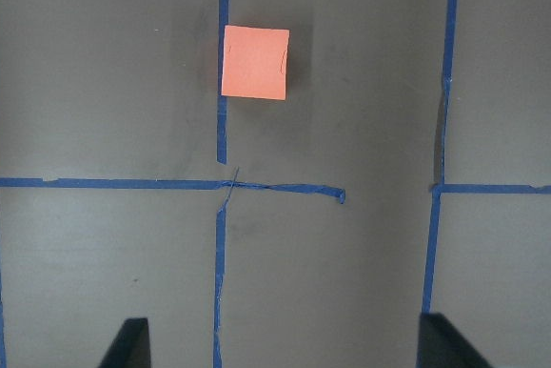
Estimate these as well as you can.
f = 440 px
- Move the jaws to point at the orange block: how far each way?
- In its own frame, the gripper should go toward the orange block by 10 mm left and 139 mm up.
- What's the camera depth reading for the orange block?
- Relative to the camera, the orange block sits at a depth of 409 mm.
